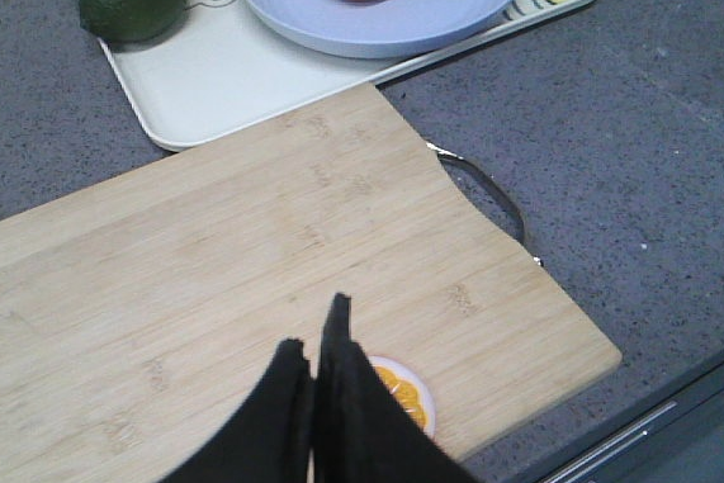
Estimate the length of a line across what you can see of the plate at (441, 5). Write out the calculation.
Physical span ~ 17.5 cm
Opposite edges: (255, 13), (497, 13)
Span in the image = 497 - 255 = 242 px
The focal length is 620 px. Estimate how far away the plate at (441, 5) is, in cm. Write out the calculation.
Depth = focal length * physical span / span in the image = 620 * 17.5 / 242 = 44.8 cm
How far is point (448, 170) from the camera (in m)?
0.388
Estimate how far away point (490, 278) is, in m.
0.323
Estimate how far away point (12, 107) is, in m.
0.449
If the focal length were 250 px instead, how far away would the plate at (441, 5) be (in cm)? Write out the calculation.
Depth = focal length * physical span / span in the image = 250 * 17.5 / 242 = 18.1 cm
